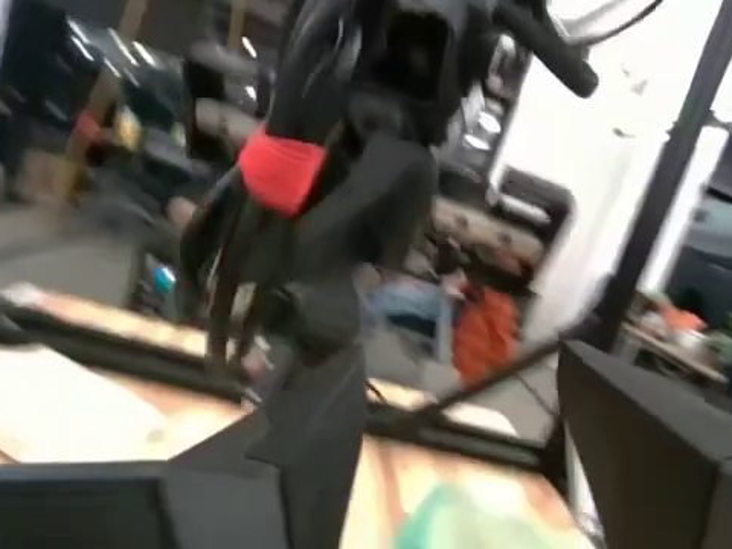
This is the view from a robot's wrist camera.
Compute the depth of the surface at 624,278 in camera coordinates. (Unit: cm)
about 62.0 cm
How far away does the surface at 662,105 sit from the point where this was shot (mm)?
about 3730 mm
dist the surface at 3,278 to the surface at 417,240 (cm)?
about 333.1 cm
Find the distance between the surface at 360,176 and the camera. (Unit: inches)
about 7.2 in
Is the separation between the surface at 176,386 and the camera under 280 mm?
no
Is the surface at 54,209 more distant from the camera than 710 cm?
no
